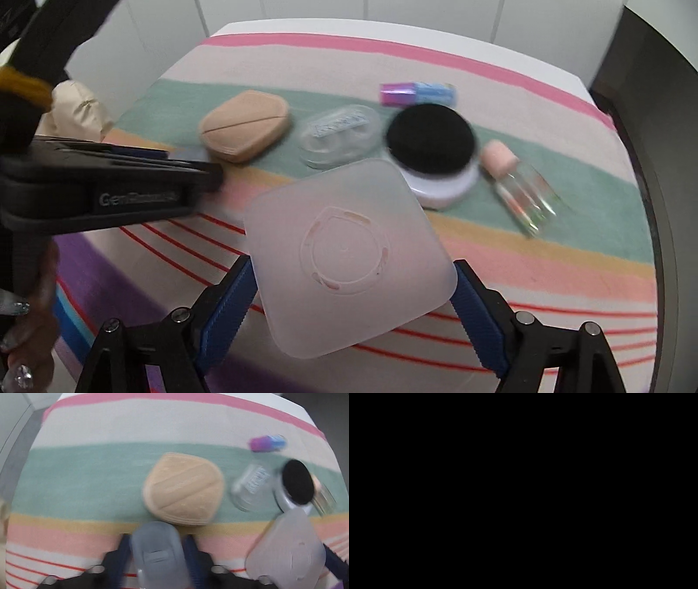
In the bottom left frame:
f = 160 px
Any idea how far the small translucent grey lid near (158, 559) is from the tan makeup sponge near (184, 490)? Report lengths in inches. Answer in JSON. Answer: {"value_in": 2.2}
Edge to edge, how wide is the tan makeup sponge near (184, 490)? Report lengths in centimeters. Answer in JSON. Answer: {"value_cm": 6.3}
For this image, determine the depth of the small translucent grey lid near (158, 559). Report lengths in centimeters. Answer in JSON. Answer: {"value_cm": 10.7}
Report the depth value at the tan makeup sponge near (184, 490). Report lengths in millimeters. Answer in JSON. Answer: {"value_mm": 125}
